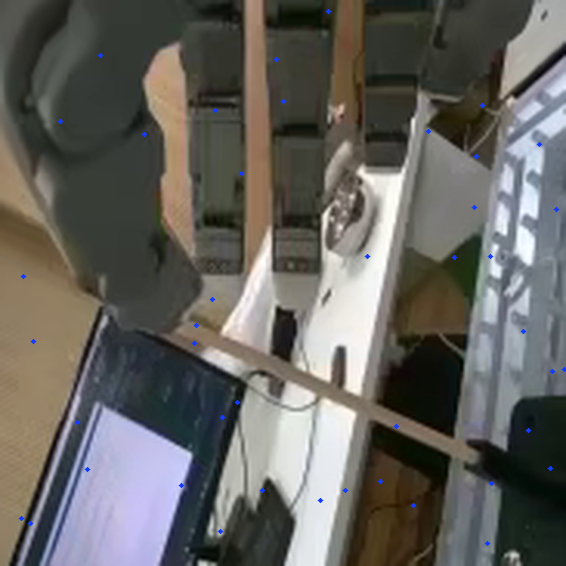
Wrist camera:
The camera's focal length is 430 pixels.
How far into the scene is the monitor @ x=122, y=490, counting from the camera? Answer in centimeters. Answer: around 81.6 cm
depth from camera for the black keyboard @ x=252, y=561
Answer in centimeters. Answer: around 70.6 cm
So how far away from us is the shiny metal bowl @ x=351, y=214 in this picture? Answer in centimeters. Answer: around 71.4 cm
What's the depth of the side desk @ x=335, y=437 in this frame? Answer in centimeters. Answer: around 59.0 cm
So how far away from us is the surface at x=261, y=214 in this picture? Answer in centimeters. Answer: around 268.3 cm
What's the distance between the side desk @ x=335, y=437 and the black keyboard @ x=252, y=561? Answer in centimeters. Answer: around 25.3 cm
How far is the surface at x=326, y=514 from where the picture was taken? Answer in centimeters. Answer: around 54.4 cm
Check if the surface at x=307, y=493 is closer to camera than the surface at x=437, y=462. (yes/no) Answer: yes
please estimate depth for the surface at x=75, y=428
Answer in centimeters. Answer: around 82.6 cm
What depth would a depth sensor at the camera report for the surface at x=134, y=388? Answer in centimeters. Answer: around 84.5 cm
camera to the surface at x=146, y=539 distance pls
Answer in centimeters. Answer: around 80.7 cm
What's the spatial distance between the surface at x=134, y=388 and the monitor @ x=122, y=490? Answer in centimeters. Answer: around 14.7 cm
